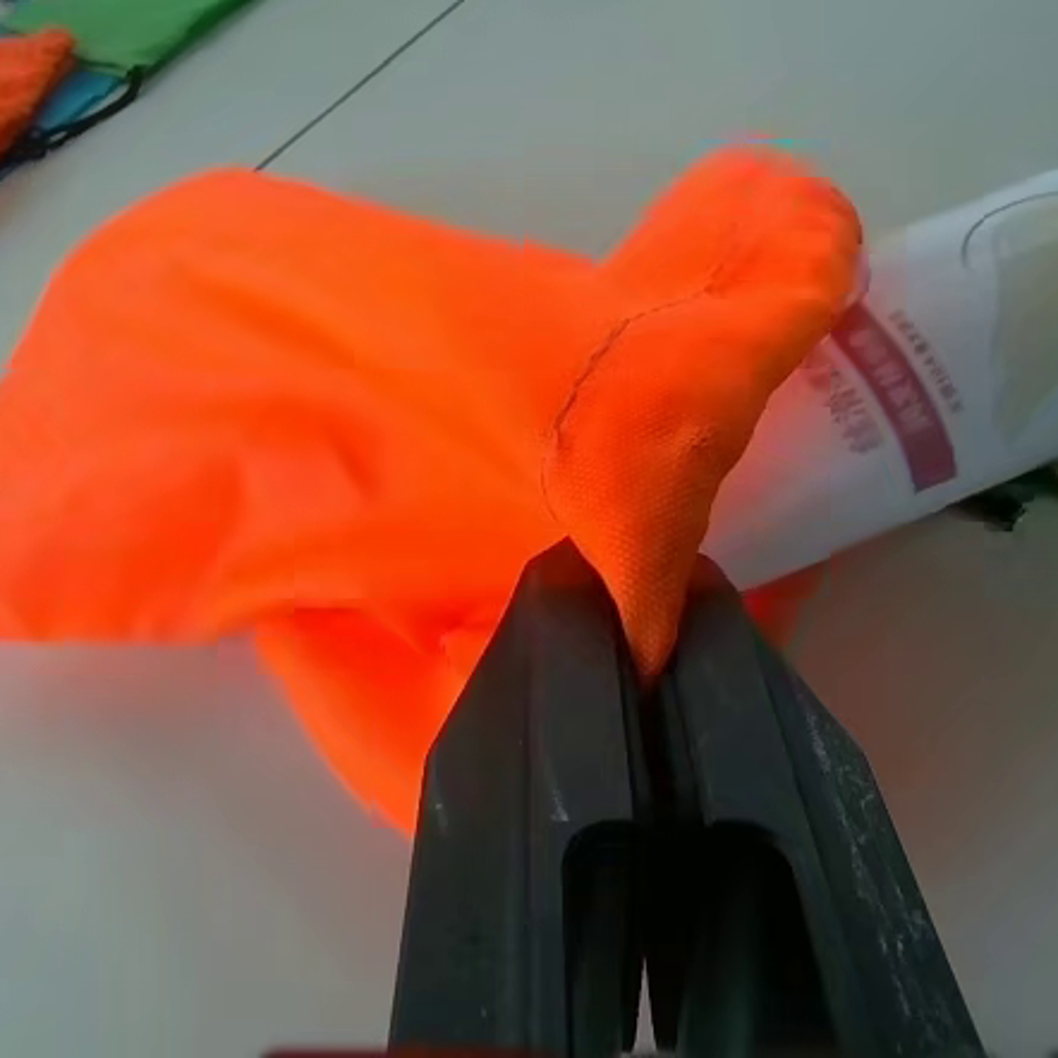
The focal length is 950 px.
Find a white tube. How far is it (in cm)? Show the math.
Pixel: (1054, 314)
Edges: (954, 212), (1057, 459)
Size in pixels = sqrt((1057 - 954)**2 + (459 - 212)**2) = 268 px
Real size ~ 3.7 cm
Depth = focal length * real size / size in pixels = 950 * 3.7 / 268 = 13.1 cm
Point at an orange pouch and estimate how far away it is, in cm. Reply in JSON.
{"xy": [293, 412], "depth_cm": 14.9}
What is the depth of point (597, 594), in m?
0.078
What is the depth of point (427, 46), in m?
0.299
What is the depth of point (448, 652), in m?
0.129
